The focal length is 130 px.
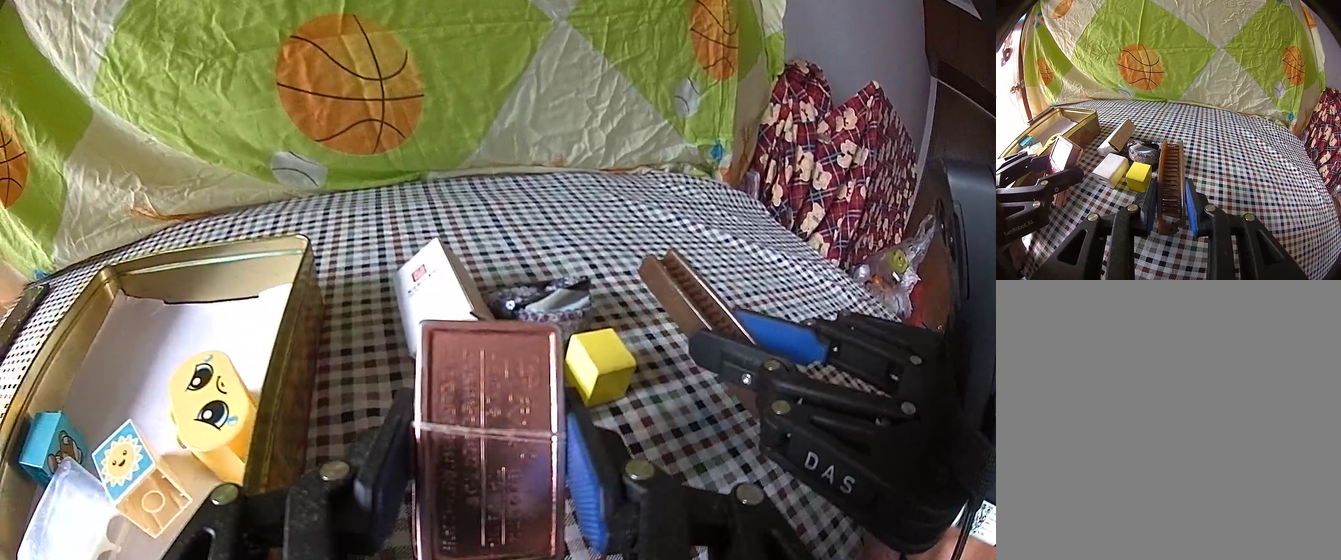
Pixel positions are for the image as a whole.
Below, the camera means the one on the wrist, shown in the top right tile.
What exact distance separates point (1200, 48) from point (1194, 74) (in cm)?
8.6

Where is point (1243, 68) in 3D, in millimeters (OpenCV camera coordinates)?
(225, -245, 308)

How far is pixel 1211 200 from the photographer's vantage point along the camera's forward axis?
16.2 cm

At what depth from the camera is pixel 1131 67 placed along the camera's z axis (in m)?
0.347

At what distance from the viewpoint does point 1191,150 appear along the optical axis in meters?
0.244

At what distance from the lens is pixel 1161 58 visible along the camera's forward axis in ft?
1.070

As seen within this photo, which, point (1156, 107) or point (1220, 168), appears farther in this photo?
point (1156, 107)

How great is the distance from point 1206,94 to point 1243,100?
129 mm

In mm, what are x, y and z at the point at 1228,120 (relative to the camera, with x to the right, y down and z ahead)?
(171, -81, 354)

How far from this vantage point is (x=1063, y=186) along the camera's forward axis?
0.090 metres

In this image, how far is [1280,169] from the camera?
208 millimetres

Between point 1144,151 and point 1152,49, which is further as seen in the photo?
point 1152,49

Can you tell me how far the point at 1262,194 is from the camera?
16.4 centimetres

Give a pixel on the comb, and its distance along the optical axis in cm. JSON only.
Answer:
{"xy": [1171, 179], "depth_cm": 11.8}

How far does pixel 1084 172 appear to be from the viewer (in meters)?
0.182

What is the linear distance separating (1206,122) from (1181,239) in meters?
0.287

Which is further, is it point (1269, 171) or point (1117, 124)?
point (1117, 124)

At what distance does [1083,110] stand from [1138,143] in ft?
0.659
